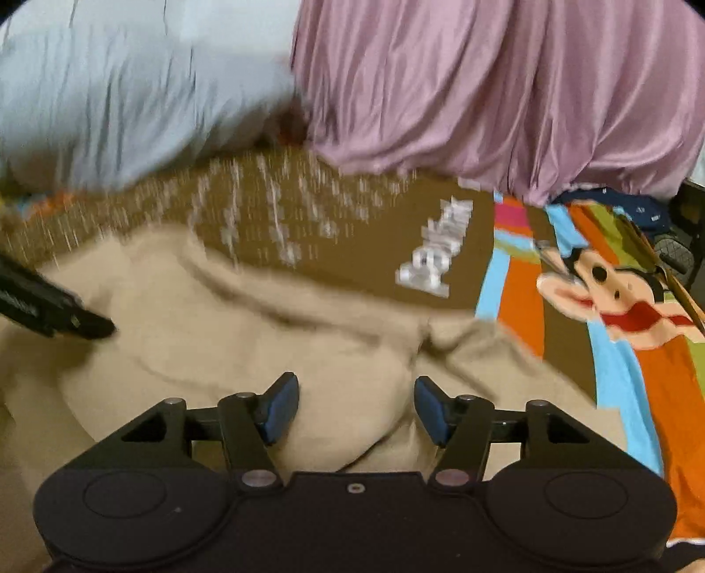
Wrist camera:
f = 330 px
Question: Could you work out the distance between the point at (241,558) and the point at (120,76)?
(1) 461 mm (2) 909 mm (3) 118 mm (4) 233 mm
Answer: 2

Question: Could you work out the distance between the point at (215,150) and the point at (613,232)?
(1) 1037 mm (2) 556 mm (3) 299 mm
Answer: 1

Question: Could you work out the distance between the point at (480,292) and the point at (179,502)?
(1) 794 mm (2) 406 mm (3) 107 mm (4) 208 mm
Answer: 2

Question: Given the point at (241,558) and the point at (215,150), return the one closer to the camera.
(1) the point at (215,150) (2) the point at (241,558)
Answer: 2

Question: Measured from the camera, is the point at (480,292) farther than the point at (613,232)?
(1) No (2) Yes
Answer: 1

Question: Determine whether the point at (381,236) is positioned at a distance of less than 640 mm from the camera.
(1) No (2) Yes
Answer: 2

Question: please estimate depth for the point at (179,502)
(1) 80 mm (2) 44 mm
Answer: 2

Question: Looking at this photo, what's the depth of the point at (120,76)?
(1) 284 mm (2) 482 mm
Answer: 2

